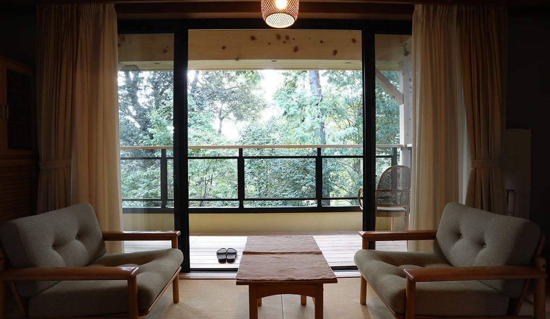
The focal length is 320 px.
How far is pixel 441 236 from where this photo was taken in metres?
2.26

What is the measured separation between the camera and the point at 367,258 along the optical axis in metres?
2.20

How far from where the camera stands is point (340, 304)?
2.38 m

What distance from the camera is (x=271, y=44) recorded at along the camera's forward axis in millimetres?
3777

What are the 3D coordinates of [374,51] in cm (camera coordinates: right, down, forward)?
(93, -101, 303)

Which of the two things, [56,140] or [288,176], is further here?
[288,176]

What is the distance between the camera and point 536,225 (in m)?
1.66

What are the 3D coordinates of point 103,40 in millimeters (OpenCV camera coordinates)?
(-1471, -1024, 2756)

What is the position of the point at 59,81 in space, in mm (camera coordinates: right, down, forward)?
(-1814, -653, 2705)

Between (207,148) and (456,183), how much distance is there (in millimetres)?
3109

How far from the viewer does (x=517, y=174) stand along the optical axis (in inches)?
116

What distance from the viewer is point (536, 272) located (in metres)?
1.61

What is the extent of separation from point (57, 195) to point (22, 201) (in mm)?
310

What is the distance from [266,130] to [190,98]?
1.83 meters

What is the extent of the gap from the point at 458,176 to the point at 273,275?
6.52 ft

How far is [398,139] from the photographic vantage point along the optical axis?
3.02 meters

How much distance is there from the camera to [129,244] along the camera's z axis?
9.87 ft

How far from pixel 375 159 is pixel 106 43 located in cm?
261

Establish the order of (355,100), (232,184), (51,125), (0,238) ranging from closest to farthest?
(0,238), (51,125), (232,184), (355,100)

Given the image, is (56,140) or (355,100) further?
(355,100)

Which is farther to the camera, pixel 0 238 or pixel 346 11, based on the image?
pixel 346 11

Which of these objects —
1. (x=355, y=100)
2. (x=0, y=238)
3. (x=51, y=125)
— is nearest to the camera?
(x=0, y=238)

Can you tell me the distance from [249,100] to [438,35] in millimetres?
4868
